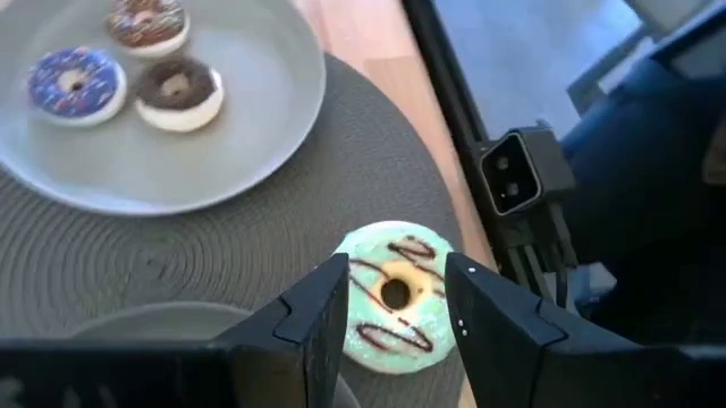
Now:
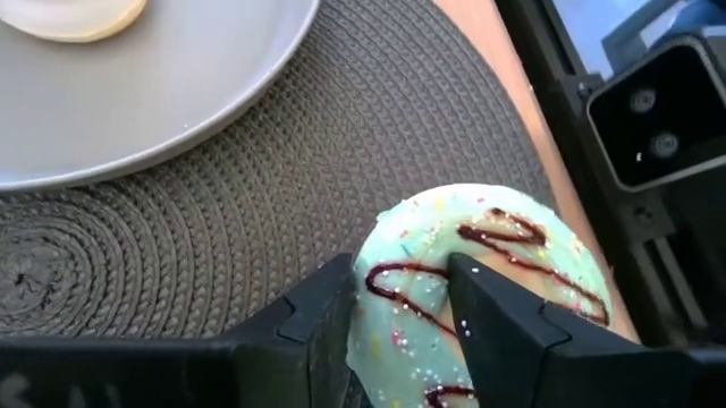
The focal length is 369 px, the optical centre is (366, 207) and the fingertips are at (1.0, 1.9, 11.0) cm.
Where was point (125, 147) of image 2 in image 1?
[208, 192]
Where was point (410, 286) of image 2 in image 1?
[356, 272]
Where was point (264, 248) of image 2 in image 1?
[280, 251]
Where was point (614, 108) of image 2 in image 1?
[492, 165]
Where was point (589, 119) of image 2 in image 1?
[481, 171]
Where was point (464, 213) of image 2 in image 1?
[391, 237]
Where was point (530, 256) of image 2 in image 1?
[426, 264]
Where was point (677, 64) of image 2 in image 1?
[513, 145]
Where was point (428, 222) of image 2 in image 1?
[370, 241]
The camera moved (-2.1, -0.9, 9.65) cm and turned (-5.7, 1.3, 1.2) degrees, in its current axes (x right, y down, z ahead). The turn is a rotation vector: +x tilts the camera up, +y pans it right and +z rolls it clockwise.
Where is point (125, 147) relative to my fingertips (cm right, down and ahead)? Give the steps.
Same point in image 1: (208, 192)
Lens distortion: small
Corrected for the turn = (208, 192) rotated by (5.7, -1.3, -1.2) degrees = (196, 158)
Shift in x = 196 - 125 = 71 px
Pixels from centre = 196 - 366 = -170 px
Depth = (focal length · move right - pixels from centre · move ahead) / shift = (369 · (-2.1) - (-170) · 9.65) / 71 = (-774.9 - (-1640.5)) / 71 = 865.6 / 71 = 12.2 cm
Right of the camera = (x - centre x) · depth / focal length = (125 - 366) · 12.2 / 369 = -8.0 cm
Down from the camera = (y - centre y) · depth / focal length = (147 - 207) · 12.2 / 369 = -2.0 cm
Offset = (right, down, depth) - fingertips = (-8.0, -2.0, 12.2) - (1.0, 1.9, 11.0) = (-9.0, -3.9, 1.2) cm
Between the fingers? no
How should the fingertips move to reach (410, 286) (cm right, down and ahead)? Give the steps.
Same point in image 1: (356, 272)
Lens distortion: small
Corrected for the turn = (356, 272) rotated by (5.7, -1.3, -1.2) degrees = (349, 235)
Shift in x = 349 - 410 = -61 px
Pixels from centre = 349 - 366 = -17 px
Depth = (focal length · move right - pixels from centre · move ahead) / shift = (369 · (-2.1) - (-17) · 9.65) / (-61) = (-774.9 - (-164.05)) / (-61) = -610.85 / (-61) = 10.0 cm
Right of the camera = (x - centre x) · depth / focal length = (410 - 366) · 10.0 / 369 = 1.2 cm
Down from the camera = (y - centre y) · depth / focal length = (286 - 207) · 10.0 / 369 = 2.1 cm
Offset = (right, down, depth) - fingertips = (1.2, 2.1, 10.0) - (1.0, 1.9, 11.0) = (0.2, 0.2, -1.0) cm
Between the fingers? yes
